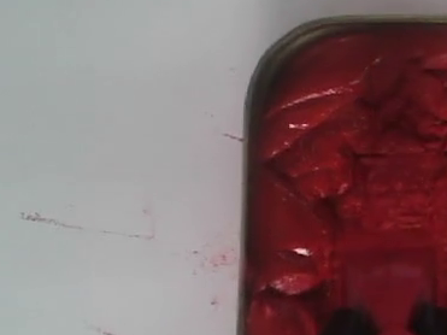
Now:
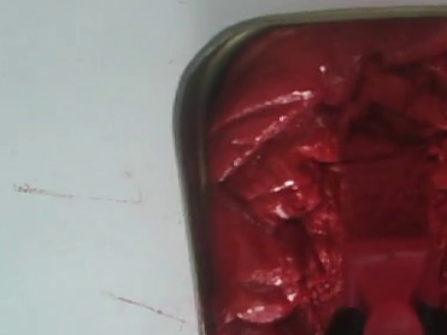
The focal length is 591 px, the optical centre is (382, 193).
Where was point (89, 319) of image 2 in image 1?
out of view
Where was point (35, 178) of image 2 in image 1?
[45, 208]
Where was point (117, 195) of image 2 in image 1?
[128, 230]
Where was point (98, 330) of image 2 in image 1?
out of view
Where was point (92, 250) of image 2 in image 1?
[88, 281]
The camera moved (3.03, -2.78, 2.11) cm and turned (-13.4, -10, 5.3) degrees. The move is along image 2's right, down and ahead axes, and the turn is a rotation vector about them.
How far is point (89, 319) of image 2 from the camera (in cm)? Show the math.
Match in image 1: out of view, so can't triangulate
Depth ≈ 18.3 cm
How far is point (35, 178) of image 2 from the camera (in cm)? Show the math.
Match in image 1: (45, 208)
Lens distortion: too large to triangulate
Depth ≈ 17.7 cm
